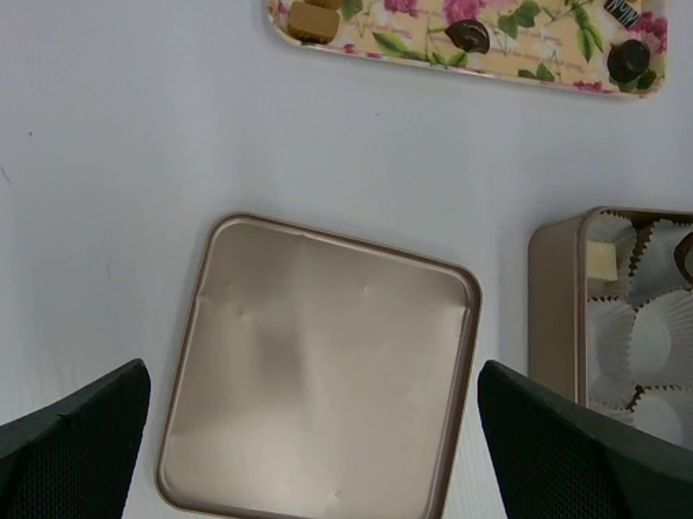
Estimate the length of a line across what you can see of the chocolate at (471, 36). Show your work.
True span ≈ 3.0 cm
Endpoints: (448, 36), (489, 36)
Span in the image = 489 − 448 = 41 px
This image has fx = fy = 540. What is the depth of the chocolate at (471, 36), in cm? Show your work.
Depth = focal length × true span ÷ span in the image = 540 × 3.0 ÷ 41 = 39.5 cm
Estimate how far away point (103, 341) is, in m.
0.325
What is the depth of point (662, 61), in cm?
39.3
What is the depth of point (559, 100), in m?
0.393
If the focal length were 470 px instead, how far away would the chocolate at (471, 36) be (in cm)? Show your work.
Depth = focal length × true span ÷ span in the image = 470 × 3.0 ÷ 41 = 34.4 cm
